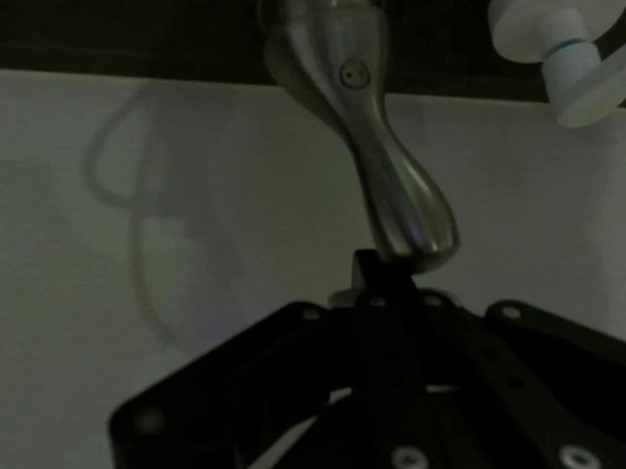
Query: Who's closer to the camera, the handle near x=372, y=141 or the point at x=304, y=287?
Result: handle near x=372, y=141
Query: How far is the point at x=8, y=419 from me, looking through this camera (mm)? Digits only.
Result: 247
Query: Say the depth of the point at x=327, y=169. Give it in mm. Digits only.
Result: 295
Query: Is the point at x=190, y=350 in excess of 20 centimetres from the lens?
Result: yep
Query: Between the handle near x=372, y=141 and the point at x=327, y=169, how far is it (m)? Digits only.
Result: 0.145
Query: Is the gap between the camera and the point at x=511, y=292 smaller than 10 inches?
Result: nope
